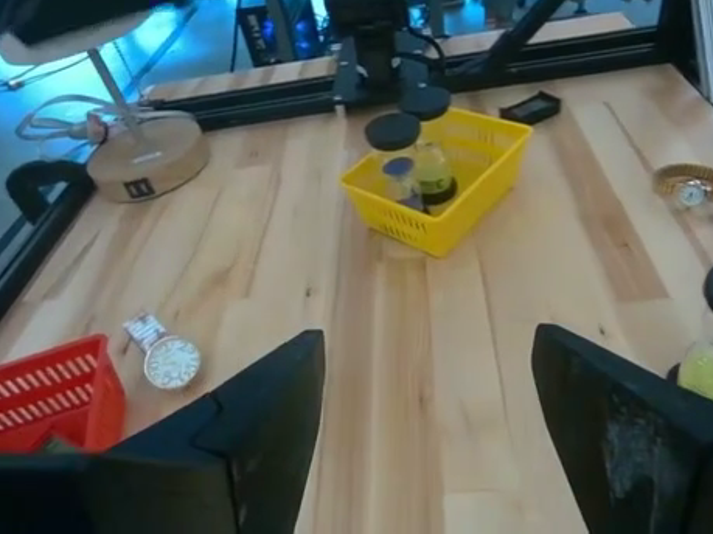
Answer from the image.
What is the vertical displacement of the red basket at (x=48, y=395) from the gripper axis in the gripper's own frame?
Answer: down 0.160 m
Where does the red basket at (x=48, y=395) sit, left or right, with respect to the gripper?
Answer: left
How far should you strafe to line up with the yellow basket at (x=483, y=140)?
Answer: right 0.081 m
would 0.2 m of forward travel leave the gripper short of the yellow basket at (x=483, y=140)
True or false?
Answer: true
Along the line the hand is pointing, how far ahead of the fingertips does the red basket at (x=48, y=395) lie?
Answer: 0.208 m
